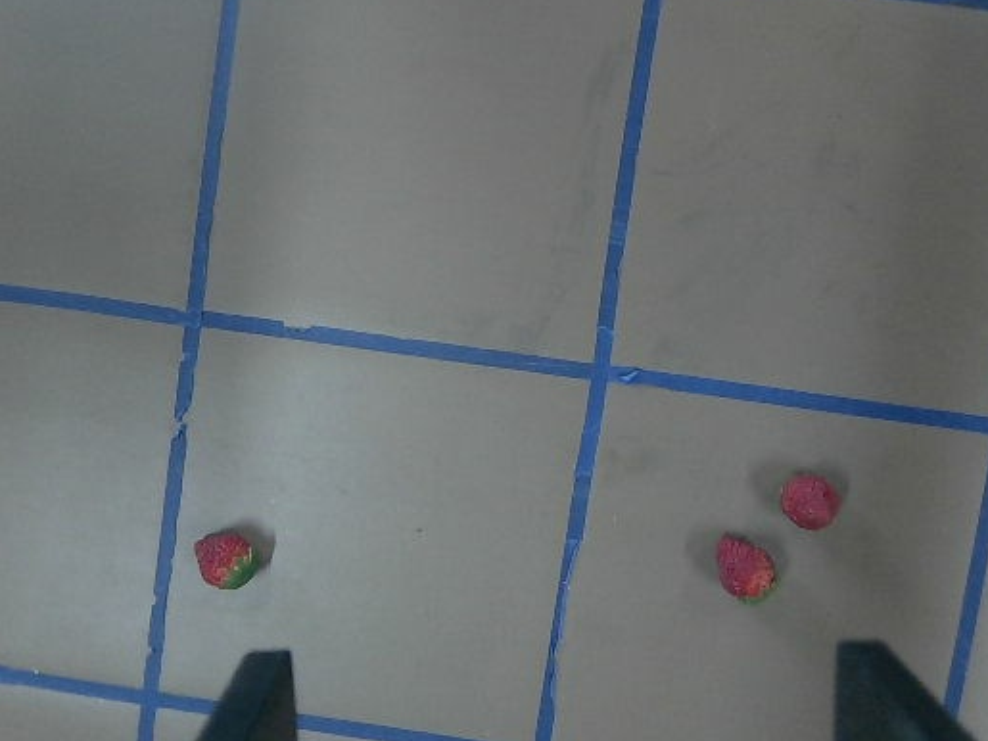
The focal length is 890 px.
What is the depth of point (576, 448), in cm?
52.5
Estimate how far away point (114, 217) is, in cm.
52.6
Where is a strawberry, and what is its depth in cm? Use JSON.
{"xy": [227, 559], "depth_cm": 51.0}
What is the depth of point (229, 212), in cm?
52.3
